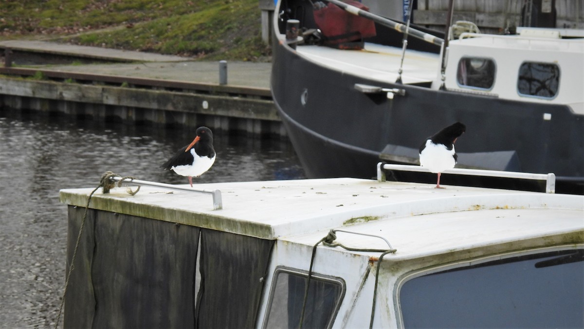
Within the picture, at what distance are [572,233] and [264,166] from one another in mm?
32002

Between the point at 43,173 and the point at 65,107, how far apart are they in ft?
51.9

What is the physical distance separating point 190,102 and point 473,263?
3941cm

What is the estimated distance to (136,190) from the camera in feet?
28.7

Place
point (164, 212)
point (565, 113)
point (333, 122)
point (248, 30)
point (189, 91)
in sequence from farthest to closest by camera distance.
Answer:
point (248, 30), point (189, 91), point (333, 122), point (565, 113), point (164, 212)

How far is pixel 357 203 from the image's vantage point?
27.6 feet

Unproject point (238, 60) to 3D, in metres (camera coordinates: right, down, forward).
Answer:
(-1.93, -3.72, 57.53)

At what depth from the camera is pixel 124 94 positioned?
157ft

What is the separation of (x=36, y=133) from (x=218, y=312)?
3942 cm

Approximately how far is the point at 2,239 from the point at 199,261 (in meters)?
19.2

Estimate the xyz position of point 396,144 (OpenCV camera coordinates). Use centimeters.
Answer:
(146, -29, 2242)

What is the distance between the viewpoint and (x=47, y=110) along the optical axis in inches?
2044

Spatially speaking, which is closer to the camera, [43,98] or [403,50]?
[403,50]

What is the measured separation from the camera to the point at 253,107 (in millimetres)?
43687

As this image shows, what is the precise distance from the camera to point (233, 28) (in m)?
63.0

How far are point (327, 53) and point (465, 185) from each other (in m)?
10.5

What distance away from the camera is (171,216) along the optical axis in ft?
25.1

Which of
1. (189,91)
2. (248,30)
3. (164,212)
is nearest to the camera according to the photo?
(164,212)

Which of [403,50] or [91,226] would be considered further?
[403,50]

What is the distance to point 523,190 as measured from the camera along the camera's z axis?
19.5 metres

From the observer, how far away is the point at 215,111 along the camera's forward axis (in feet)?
147

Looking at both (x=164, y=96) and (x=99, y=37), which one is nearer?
(x=164, y=96)

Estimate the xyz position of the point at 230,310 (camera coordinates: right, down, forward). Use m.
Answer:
(-0.27, 0.65, 7.13)
